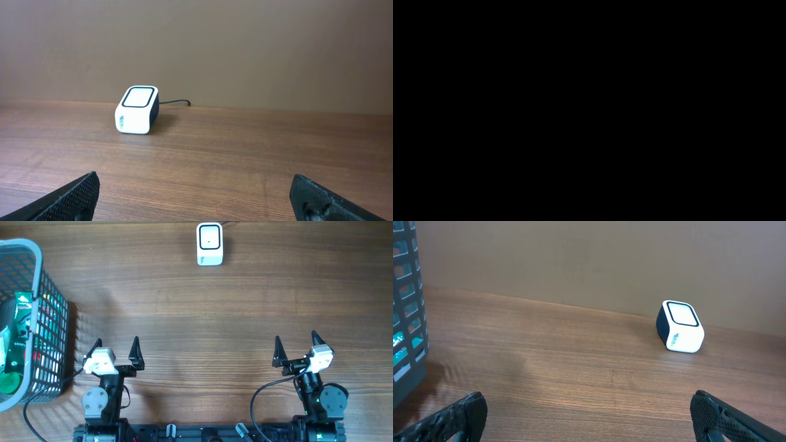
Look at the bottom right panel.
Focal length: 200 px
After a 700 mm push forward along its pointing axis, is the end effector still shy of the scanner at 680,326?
no
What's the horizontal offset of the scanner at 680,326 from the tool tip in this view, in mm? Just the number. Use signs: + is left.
-211
